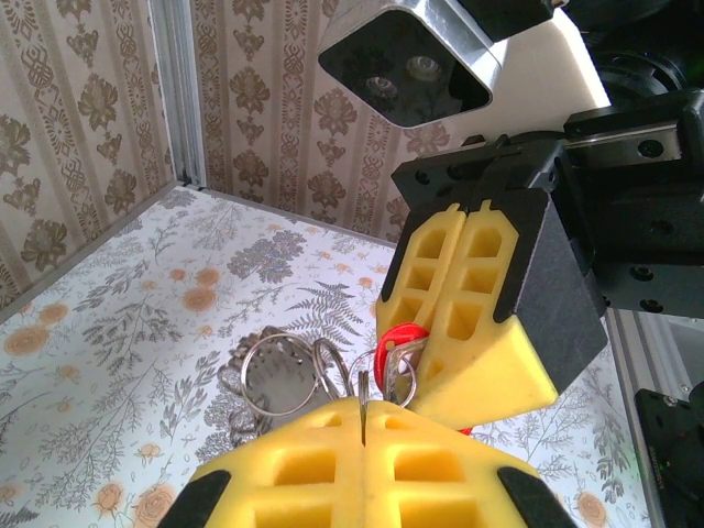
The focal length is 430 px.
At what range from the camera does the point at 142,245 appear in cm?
59.6

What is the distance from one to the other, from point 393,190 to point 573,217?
573 millimetres

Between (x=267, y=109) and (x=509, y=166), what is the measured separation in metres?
0.61

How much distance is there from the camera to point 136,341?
478mm

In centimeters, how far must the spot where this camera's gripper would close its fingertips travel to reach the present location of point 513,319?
4.4

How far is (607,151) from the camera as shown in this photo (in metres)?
0.12

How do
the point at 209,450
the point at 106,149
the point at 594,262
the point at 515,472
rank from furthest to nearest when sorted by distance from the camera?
the point at 106,149 → the point at 209,450 → the point at 594,262 → the point at 515,472

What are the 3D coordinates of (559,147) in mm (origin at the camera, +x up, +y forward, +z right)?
(34, 124, 59)

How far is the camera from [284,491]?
2.36 inches

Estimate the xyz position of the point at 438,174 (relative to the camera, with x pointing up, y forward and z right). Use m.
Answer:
(0.033, 0.159, 0.031)

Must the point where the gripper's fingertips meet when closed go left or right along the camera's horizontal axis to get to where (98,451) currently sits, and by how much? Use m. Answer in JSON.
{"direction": "left", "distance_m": 0.235}

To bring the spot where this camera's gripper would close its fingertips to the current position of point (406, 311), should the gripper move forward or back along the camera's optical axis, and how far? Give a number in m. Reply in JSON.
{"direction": "forward", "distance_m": 0.042}

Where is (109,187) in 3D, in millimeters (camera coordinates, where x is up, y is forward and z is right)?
(113, 622, -360)

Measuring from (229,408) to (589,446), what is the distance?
38.5 centimetres

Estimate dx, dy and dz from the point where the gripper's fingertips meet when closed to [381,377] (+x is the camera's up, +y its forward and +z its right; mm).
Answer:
(4, 21, 5)

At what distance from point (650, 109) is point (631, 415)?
19.89 inches

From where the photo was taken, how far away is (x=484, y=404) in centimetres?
11.5

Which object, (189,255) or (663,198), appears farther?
(189,255)

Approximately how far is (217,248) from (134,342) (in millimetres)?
183

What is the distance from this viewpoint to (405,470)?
73 mm

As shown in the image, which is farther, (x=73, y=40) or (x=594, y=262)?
(x=73, y=40)

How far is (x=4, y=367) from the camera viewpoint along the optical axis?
432mm

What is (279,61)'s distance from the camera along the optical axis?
621 millimetres

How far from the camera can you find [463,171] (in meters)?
0.15

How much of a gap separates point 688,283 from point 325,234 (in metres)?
0.57

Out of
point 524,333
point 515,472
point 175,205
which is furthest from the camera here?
point 175,205

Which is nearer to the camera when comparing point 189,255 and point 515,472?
point 515,472
